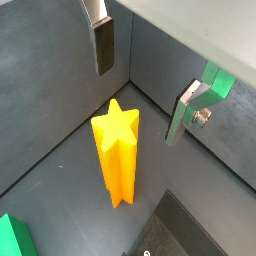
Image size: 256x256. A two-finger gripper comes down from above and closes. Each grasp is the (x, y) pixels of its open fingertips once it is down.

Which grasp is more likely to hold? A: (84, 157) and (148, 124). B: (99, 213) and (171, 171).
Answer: A

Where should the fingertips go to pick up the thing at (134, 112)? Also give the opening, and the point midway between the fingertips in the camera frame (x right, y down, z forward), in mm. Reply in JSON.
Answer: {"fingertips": [[86, 146], [147, 138]], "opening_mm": 75, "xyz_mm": [-9, 12, 193]}

